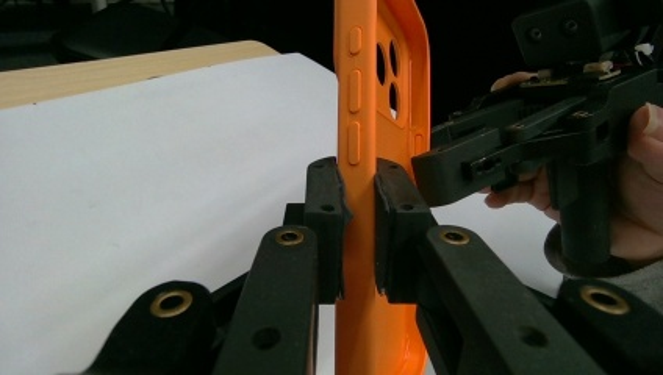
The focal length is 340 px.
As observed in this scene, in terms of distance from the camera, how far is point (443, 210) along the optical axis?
389 mm

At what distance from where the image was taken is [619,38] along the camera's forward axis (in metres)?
0.16

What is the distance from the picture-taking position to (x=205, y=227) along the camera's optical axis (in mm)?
275

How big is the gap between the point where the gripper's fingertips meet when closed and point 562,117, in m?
0.10

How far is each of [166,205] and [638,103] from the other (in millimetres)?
305

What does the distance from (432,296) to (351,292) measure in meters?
0.03

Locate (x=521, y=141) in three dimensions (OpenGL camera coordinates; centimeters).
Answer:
(8.2, 2.0, -14.5)

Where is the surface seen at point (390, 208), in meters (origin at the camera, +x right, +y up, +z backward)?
(0.015, -0.005, -0.086)

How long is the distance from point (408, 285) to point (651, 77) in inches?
6.12

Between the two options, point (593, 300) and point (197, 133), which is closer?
point (593, 300)

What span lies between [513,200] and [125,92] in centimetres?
38.9

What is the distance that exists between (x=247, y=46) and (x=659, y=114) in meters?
0.58

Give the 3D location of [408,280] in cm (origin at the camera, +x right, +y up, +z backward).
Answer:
(2.0, -2.4, -8.8)

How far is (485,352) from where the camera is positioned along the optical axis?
0.05 metres

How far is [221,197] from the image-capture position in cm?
30.3

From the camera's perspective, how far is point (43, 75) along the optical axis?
37.8cm

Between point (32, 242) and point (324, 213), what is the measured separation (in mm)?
245

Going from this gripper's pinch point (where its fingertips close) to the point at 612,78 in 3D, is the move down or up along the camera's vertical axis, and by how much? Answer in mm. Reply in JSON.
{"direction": "up", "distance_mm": 51}

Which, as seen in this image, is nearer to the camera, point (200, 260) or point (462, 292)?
point (462, 292)

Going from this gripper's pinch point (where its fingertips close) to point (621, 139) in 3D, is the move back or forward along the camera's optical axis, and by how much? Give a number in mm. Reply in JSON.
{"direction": "forward", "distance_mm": 35}

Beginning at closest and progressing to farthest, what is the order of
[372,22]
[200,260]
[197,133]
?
[372,22] → [200,260] → [197,133]

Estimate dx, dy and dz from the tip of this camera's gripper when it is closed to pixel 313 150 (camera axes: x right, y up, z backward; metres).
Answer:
(-0.030, 0.045, -0.285)

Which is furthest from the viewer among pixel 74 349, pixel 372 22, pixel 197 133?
pixel 197 133

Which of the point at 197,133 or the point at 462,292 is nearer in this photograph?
the point at 462,292

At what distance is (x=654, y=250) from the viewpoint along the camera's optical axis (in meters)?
0.20

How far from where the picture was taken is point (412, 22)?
20.4 centimetres

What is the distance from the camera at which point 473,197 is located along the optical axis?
42.8 cm
